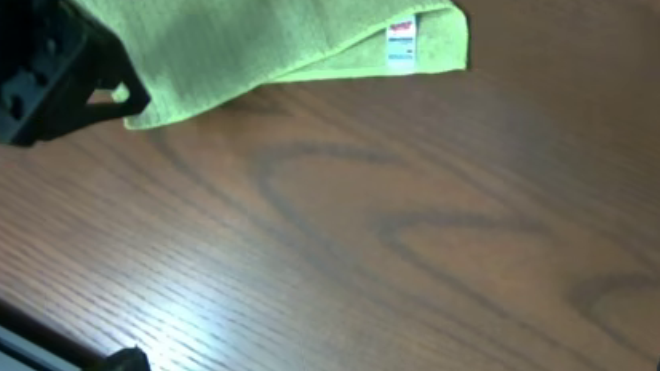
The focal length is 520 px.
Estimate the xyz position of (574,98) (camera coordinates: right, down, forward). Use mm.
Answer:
(173, -62, 348)

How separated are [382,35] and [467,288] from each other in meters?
0.189

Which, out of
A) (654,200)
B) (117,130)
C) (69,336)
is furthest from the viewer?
(117,130)

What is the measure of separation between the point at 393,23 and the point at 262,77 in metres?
0.102

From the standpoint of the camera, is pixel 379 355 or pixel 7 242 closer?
pixel 379 355

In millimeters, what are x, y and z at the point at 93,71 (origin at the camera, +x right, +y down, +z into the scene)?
(-108, -53, 257)

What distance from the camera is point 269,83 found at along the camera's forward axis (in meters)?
0.385

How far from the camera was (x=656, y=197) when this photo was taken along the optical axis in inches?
12.83

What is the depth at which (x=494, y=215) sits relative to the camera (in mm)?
341

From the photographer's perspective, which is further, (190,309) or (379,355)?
(190,309)

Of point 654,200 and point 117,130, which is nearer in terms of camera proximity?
point 654,200

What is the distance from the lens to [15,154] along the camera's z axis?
403 mm

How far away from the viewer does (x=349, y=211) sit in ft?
1.170

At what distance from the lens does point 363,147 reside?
36.4cm

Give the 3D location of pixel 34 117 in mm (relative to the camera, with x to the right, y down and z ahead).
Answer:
(-131, -30, 250)

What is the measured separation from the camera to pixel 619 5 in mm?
357

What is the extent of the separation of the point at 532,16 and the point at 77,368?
387 mm

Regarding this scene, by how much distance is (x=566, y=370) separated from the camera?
31.3 cm

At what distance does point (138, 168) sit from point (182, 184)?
0.035 meters

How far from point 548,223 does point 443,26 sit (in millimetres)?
158

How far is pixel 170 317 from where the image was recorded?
0.361 metres

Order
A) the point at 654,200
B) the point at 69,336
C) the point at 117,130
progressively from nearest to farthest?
the point at 654,200 → the point at 69,336 → the point at 117,130

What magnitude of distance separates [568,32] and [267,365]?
1.025 ft
